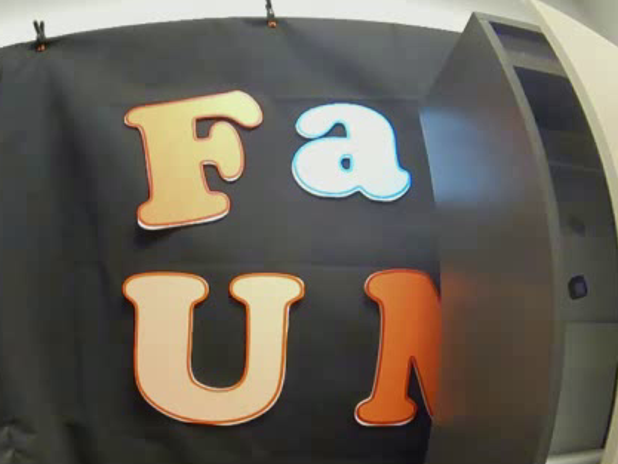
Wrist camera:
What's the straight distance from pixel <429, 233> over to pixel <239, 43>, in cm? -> Approx. 60.9 cm
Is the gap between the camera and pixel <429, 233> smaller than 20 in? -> No
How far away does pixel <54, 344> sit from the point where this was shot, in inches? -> Approx. 31.8 in
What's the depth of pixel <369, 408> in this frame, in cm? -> Approx. 81.6 cm
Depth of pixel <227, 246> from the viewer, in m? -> Approx. 0.883 m
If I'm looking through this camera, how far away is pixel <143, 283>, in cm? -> Approx. 85.5 cm
